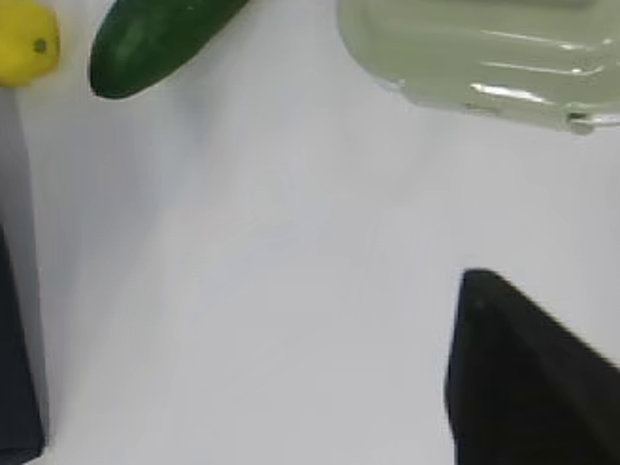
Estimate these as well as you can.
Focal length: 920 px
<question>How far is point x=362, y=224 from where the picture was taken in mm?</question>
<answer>I'd say 329 mm.</answer>
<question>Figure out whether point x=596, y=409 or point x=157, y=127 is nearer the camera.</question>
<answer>Point x=596, y=409 sits closer.</answer>
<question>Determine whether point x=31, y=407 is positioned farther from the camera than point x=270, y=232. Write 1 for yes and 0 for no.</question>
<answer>1</answer>
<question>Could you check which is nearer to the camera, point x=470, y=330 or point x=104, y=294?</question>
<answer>Point x=470, y=330 is in front.</answer>
